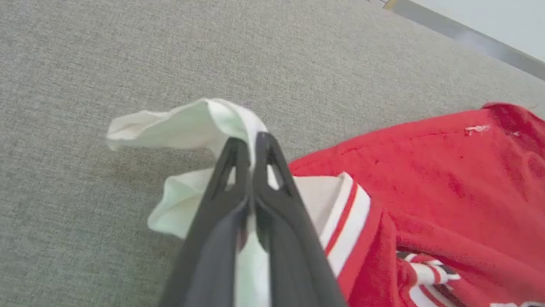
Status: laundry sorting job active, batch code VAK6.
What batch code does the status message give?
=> The batch code is VAK6.
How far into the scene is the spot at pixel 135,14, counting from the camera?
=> 21.0 cm
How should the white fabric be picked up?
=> Pinch a fold gently and lift slowly.
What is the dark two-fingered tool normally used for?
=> Grasping and moving things.
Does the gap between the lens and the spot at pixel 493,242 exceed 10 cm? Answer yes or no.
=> Yes
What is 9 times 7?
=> 63
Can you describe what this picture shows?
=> A dark two-fingered gripper is over some white fabric, next to red fabric with white trim on a grey textured surface.
